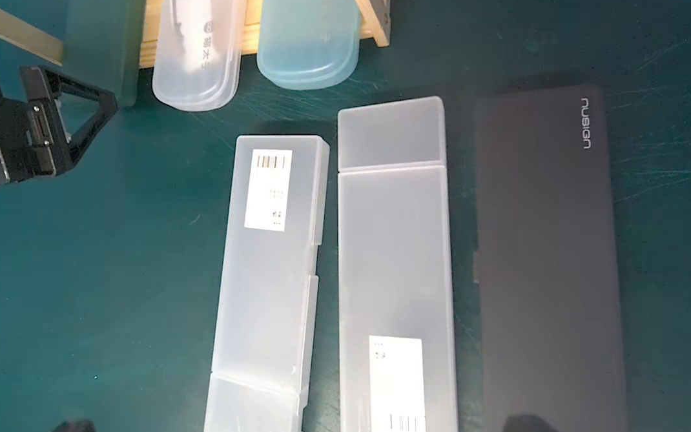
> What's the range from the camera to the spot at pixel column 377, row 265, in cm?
Roughly 29.2 cm.
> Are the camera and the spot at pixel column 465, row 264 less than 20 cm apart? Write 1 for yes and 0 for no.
0
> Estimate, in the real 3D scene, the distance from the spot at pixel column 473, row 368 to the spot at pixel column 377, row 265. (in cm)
Roughly 8.4 cm.
